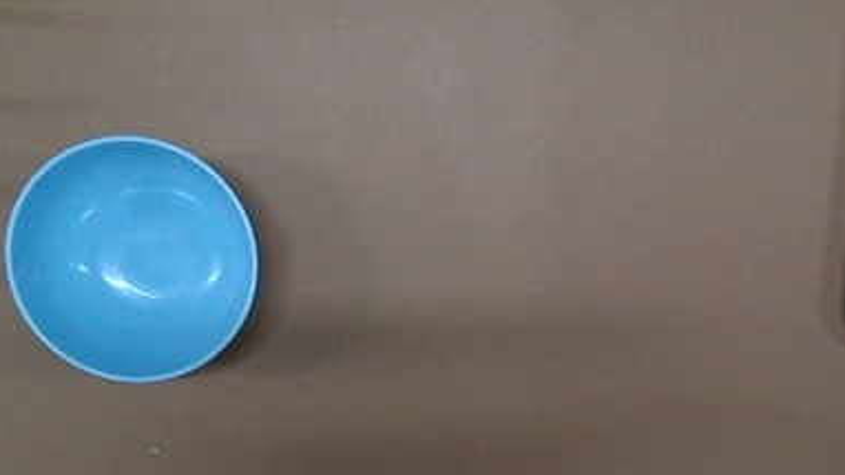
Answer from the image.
* **width across the blue bowl @ [129, 248] (cm):** 14
* **estimated depth of the blue bowl @ [129, 248] (cm):** 50
